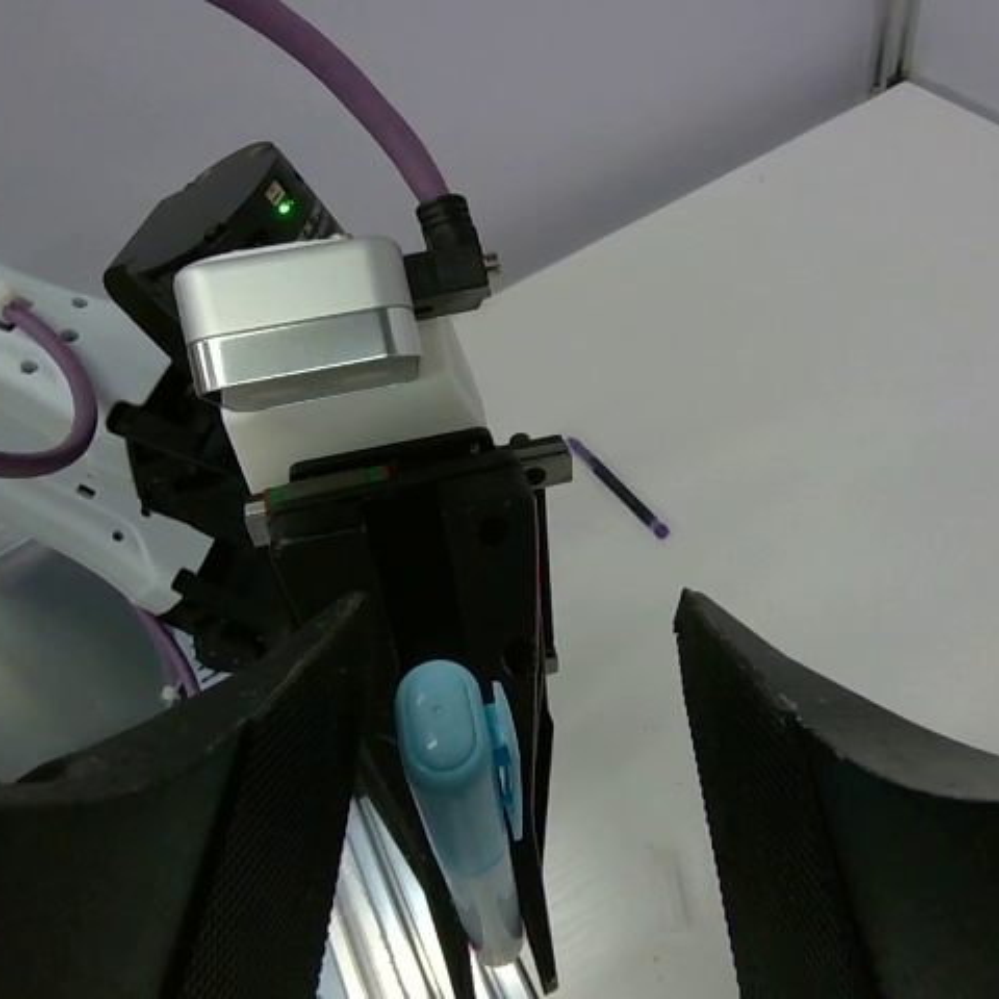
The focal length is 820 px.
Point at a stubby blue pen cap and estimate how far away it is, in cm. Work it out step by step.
Position in the image: (446, 750)
Edges: (407, 775), (494, 762)
Size in the image = sqrt((494 - 407)^2 + (775 - 762)^2) = 88 px
Physical size ≈ 1.3 cm
Depth = focal length * physical size / size in the image = 820 * 1.3 / 88 = 12.1 cm
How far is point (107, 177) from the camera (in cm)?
58.9
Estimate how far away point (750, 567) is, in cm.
53.3
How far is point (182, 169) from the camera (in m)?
0.609
